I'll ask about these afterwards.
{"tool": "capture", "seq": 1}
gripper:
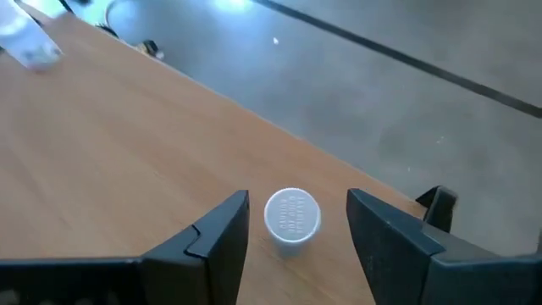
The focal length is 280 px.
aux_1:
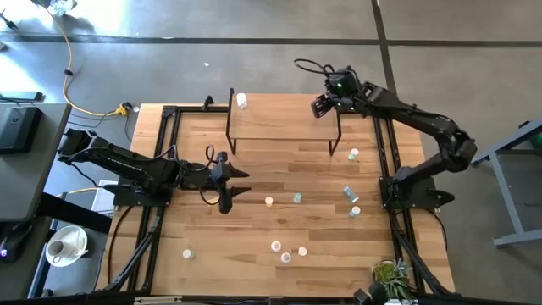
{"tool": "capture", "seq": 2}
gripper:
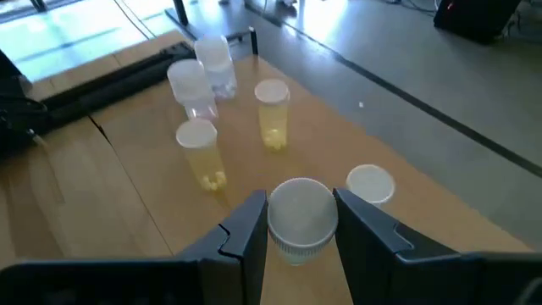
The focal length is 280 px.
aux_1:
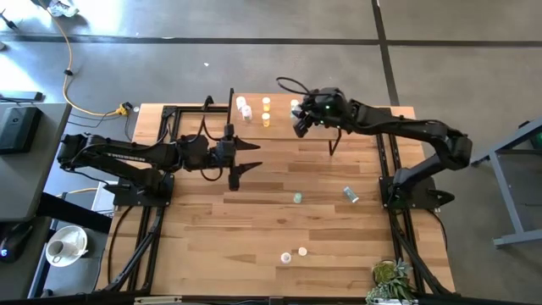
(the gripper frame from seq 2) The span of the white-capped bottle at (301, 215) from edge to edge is 2.6 cm.
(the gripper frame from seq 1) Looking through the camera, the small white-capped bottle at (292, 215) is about 13.0 cm away.
